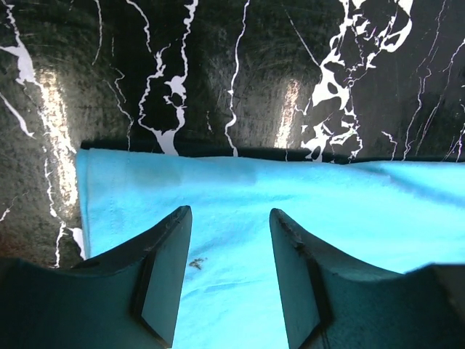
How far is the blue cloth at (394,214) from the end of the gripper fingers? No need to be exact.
Around 0.16 m
